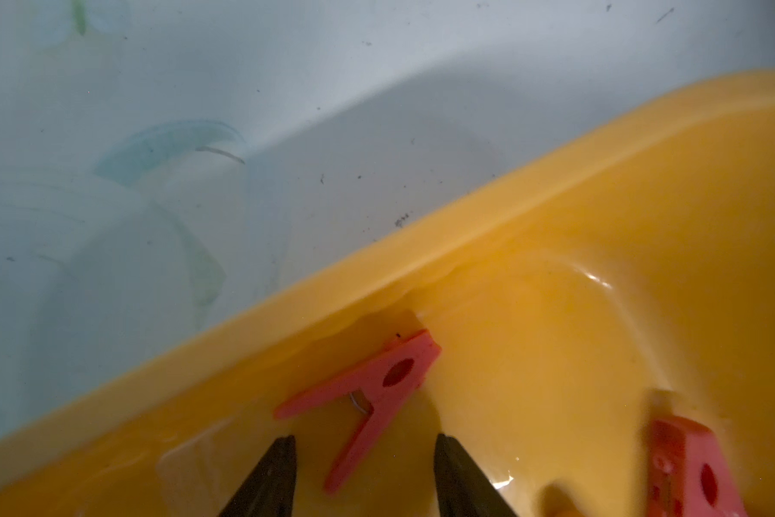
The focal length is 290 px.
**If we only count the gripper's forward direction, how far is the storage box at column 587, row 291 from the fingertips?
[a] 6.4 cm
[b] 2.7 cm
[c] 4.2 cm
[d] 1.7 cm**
b

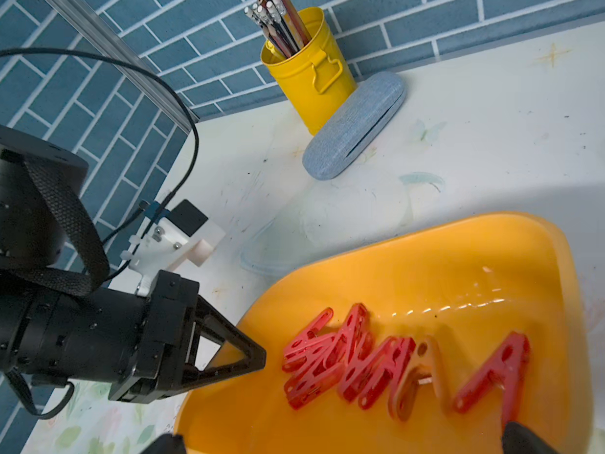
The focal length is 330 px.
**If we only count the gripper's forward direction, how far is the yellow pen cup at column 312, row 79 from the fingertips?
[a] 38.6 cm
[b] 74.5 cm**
a

